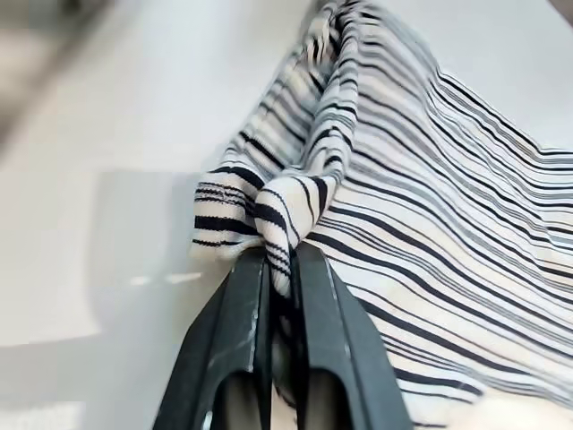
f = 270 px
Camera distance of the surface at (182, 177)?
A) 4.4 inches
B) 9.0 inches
A)
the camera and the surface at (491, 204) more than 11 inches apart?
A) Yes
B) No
B)
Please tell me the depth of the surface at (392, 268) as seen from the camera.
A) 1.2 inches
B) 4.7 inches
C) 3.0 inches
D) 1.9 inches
B)
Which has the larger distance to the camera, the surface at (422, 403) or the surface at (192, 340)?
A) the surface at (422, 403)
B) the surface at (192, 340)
A)
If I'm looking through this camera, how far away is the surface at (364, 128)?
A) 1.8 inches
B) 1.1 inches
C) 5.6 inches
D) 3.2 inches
C)
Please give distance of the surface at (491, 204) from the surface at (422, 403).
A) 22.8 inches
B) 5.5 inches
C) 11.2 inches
B)
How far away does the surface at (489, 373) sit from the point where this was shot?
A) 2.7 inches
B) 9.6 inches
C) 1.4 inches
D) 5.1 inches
D)
